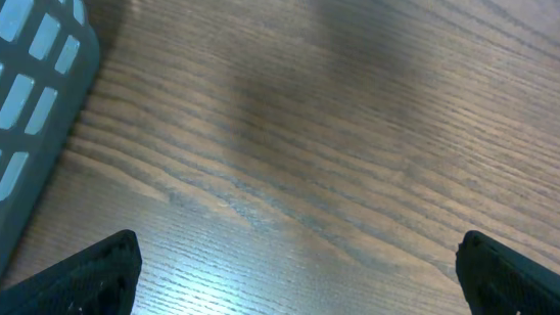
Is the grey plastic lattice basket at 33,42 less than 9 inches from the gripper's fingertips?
Yes.
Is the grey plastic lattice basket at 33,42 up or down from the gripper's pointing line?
Up.
